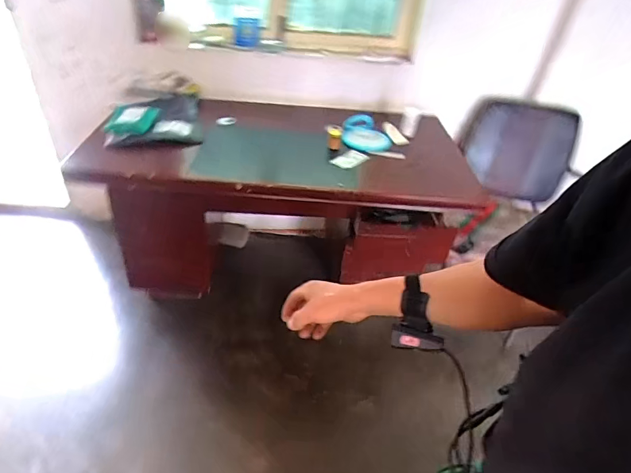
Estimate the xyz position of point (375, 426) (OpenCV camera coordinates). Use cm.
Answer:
(20.0, 65.6, 140.1)

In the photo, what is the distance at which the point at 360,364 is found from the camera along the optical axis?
59.47 inches

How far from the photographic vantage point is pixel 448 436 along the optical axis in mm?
1371

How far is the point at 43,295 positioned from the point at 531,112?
2.465 metres

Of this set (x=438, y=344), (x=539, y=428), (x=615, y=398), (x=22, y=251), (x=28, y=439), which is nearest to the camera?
(x=615, y=398)

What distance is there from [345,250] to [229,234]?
0.701 meters

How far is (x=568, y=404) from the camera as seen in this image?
0.293 meters

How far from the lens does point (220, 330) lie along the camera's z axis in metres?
1.674

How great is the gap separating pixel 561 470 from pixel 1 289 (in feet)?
7.690

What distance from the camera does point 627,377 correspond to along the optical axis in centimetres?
24.8

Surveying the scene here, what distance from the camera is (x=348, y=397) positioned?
57.44 inches

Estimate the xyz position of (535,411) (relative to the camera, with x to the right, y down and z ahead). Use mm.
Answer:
(171, 138, 332)

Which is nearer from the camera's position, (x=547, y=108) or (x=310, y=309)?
(x=310, y=309)

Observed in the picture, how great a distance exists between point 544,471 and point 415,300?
10.26 inches

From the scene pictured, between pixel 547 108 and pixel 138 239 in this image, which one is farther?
pixel 547 108

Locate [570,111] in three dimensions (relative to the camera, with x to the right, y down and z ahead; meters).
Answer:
(0.974, -0.485, 1.647)

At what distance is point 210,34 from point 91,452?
161.1 centimetres

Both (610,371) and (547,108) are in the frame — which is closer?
(610,371)

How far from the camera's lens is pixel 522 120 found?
1673 millimetres

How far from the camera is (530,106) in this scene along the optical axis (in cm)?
161.9

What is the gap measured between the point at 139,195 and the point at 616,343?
128.5 cm

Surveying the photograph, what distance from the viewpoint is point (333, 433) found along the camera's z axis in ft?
4.544

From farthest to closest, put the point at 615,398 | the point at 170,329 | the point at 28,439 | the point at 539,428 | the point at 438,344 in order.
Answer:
the point at 170,329, the point at 28,439, the point at 438,344, the point at 539,428, the point at 615,398
